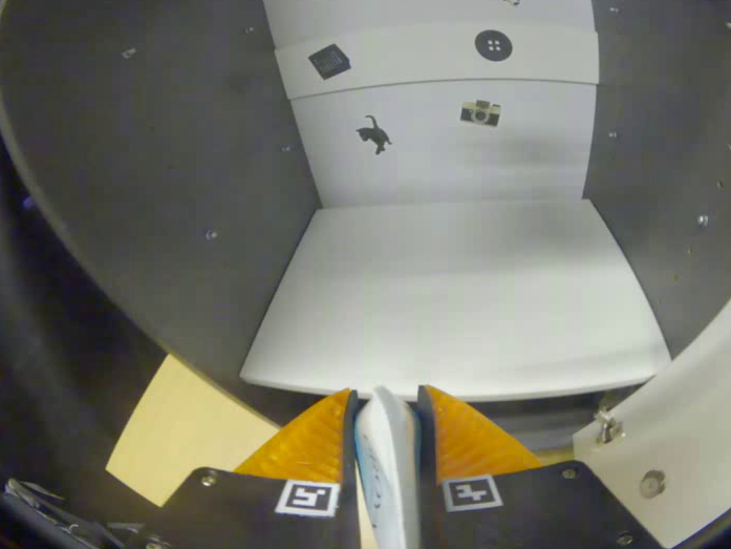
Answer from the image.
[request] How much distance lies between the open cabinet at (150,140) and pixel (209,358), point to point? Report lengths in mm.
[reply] About 169mm, straight-line.
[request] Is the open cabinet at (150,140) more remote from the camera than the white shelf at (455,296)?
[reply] No.
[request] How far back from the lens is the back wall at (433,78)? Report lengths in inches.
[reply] It's 11.4in away.
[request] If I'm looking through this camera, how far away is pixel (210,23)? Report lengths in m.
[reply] Roughly 0.177m from the viewpoint.
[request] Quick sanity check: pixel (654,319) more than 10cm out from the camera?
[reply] Yes.
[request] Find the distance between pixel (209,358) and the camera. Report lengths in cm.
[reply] The depth is 21.9cm.
